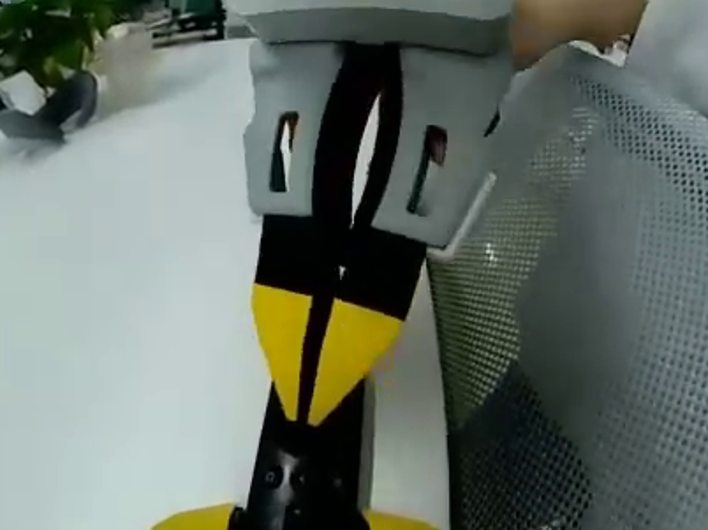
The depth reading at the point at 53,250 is two hundred eight millimetres.
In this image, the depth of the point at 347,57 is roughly one hundred three millimetres.
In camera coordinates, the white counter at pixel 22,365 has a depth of one hundred thirty-six millimetres.
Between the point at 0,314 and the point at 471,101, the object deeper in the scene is the point at 0,314.
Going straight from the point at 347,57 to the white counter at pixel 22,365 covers two hundred thirteen millimetres.
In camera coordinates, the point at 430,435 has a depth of one hundred forty millimetres.
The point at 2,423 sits one hundred nine millimetres from the camera.
